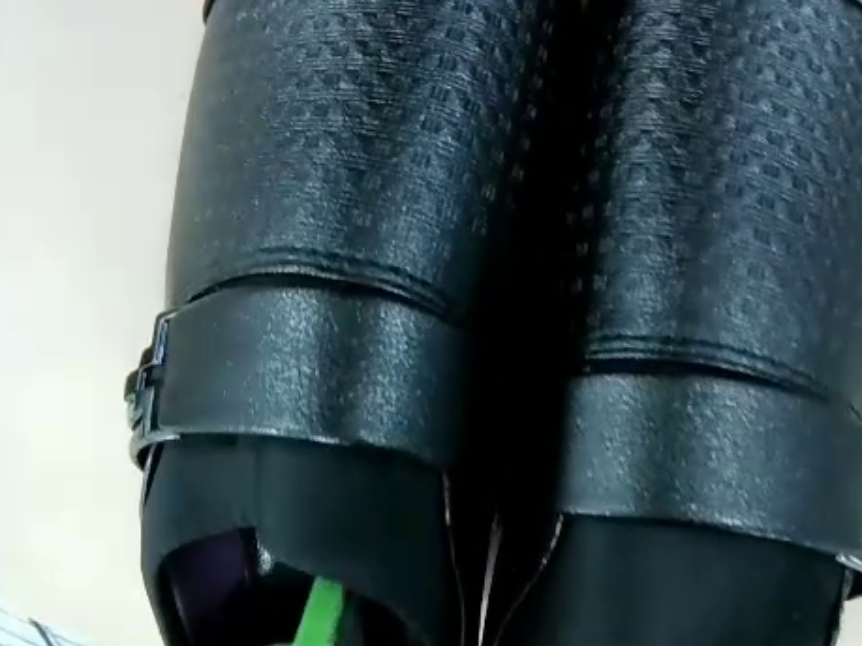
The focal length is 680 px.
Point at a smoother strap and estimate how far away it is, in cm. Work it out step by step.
Position in the image: (733, 455)
Endpoints: (720, 528), (761, 383)
Span in the image = √((761 - 720)² + (528 - 383)²) = 151 px
Physical span ≈ 2.1 cm
Distance = focal length × physical span / span in the image = 680 × 2.1 / 151 = 9.5 cm
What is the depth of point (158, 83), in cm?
15.7
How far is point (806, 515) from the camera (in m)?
0.093
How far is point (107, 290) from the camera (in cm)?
18.5
